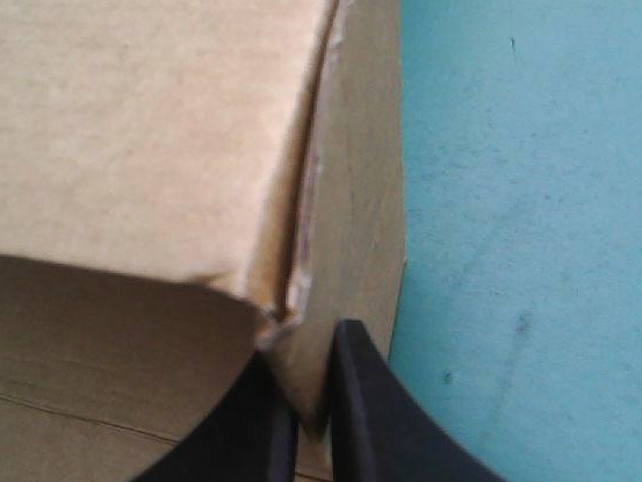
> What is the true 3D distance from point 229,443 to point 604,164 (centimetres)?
about 23.0 cm
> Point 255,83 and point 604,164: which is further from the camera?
point 604,164
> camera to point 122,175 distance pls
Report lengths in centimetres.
about 7.6 cm
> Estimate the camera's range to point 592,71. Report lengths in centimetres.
about 26.8 cm
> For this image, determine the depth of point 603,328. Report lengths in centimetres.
about 23.2 cm
